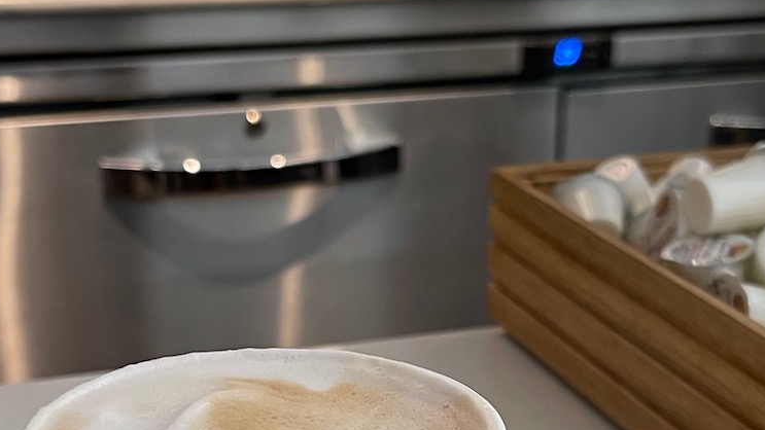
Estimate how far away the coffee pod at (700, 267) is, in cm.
82.4
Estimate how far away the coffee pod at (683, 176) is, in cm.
90.8
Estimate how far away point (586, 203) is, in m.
0.909
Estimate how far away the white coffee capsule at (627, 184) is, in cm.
94.3
